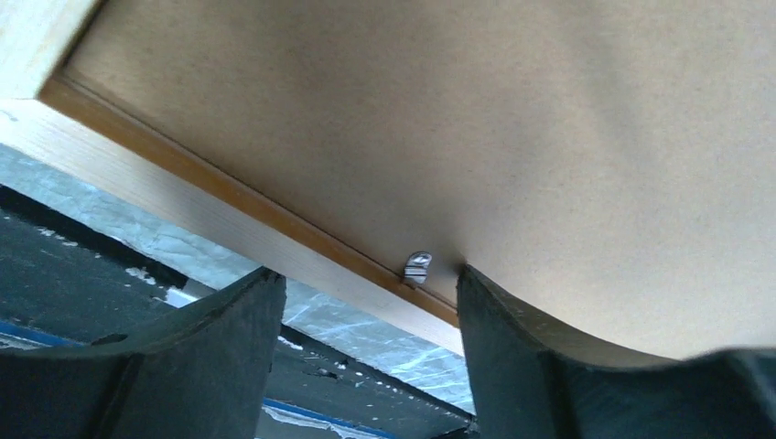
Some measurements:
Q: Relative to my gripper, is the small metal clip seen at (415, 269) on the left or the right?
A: right
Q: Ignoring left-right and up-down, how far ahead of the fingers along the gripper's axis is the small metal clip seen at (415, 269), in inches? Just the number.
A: 0.2
